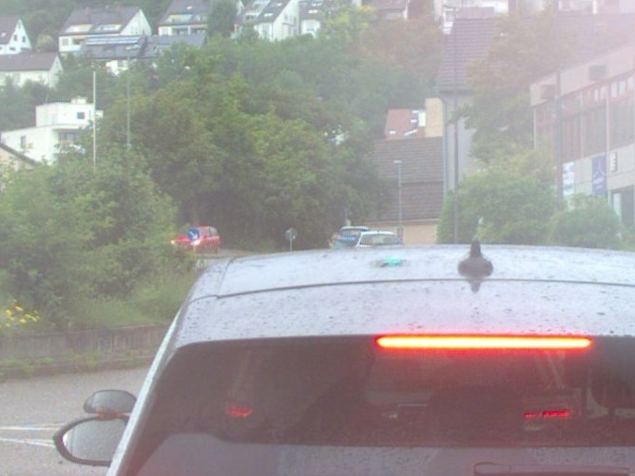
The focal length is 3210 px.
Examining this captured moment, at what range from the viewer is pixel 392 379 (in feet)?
19.1

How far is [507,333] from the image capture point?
227 inches

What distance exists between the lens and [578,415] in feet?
19.0

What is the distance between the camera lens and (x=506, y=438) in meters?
5.82

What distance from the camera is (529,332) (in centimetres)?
570

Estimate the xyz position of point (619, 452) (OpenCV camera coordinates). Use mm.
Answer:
(546, 385, 5781)

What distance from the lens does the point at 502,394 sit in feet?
19.0

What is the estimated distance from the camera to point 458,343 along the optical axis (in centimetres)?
582

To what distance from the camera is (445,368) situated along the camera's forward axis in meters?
5.98

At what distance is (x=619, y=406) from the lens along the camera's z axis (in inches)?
228
